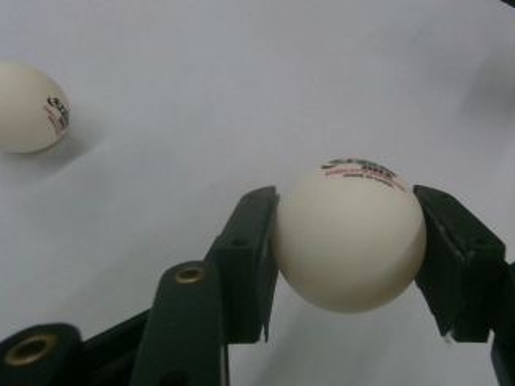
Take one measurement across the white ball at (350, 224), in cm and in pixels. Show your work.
Actual size ≈ 3.3 cm
Edge pixels: (350, 161), (350, 312)
Size in pixels = 312 − 161 = 151 px
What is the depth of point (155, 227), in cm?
16.1
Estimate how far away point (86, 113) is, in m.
0.189
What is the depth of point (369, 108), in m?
0.242
